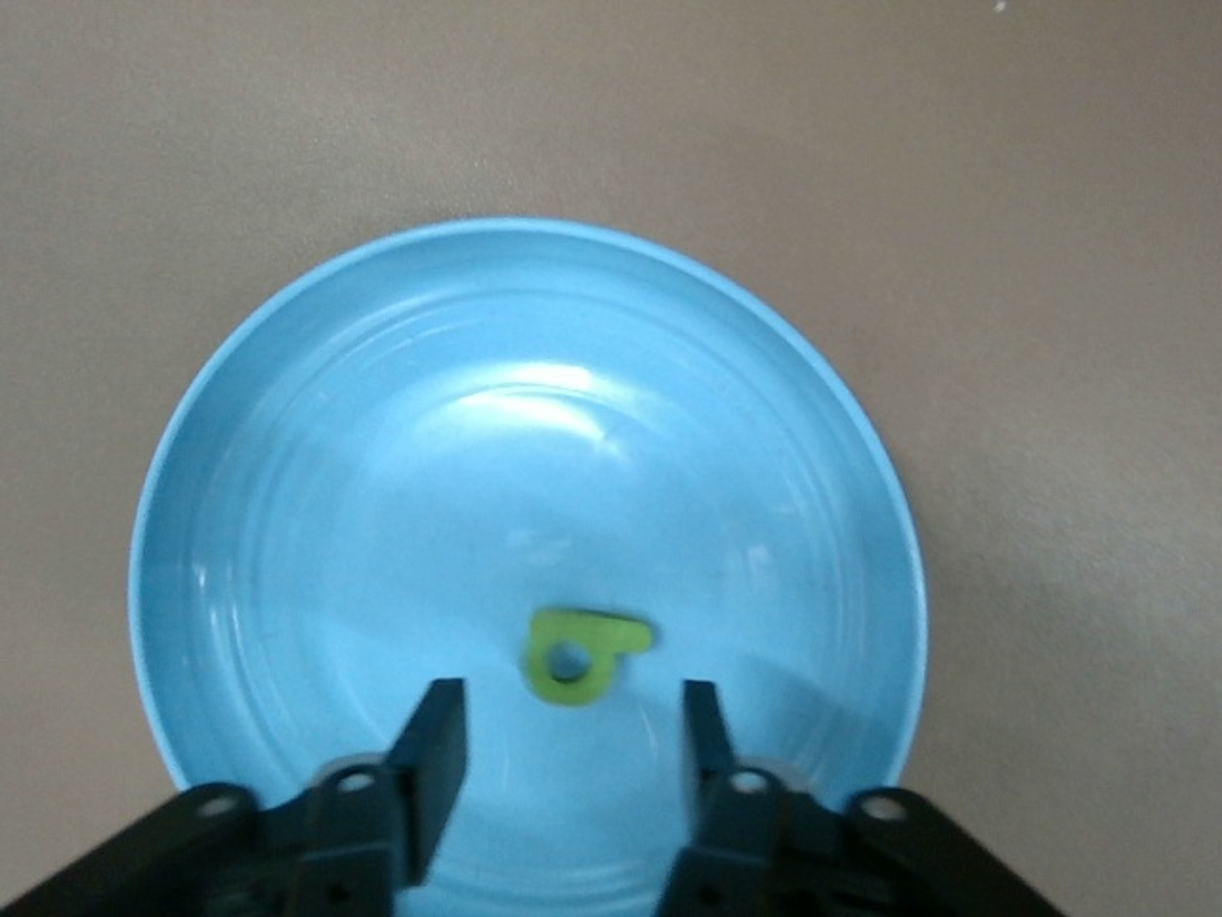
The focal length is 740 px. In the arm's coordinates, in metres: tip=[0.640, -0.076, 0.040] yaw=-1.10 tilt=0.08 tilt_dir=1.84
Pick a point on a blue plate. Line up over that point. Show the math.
Blue plate: at (289, 537)
Where the gripper would land: (587, 692)
Gap right in the image ≈ -0.080 m
Gap up in the image ≈ 0.042 m
Image right, in the arm's axes = (cos(yaw), sin(yaw)) = (cos(-1.10), sin(-1.10)) = (0.454, -0.891)
Image up, in the arm's axes = (-sin(yaw), cos(yaw)) = (0.891, 0.454)
Move = gap right * image right + gap up * image up = -0.080 * (0.454, -0.891) + 0.042 * (0.891, 0.454) = (0.001, 0.090) m
Goal = tip + move = (0.640, -0.076) + (0.001, 0.090) = (0.641, 0.014) m
Length of the move = sqrt(0.001^2 + 0.090^2) = 0.090 m
Lined up before the move (within 0.02 m)? 0.090 >= 0.02, so no
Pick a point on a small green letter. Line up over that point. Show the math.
Small green letter: at (579, 656)
Where the gripper would land: (587, 692)
Gap right in the image ≈ -0.002 m
Gap up in the image ≈ 0.009 m
Image right, in the arm's axes = (cos(yaw), sin(yaw)) = (cos(-1.10), sin(-1.10)) = (0.454, -0.891)
Image up, in the arm's axes = (-sin(yaw), cos(yaw)) = (0.891, 0.454)
Move = gap right * image right + gap up * image up = -0.002 * (0.454, -0.891) + 0.009 * (0.891, 0.454) = (0.007, 0.006) m
Goal = tip + move = (0.640, -0.076) + (0.007, 0.006) = (0.647, -0.070) m
Length of the move = sqrt(0.007^2 + 0.006^2) = 0.009 m
Lined up before the move (within 0.02 m)? 0.009 < 0.02, so yes
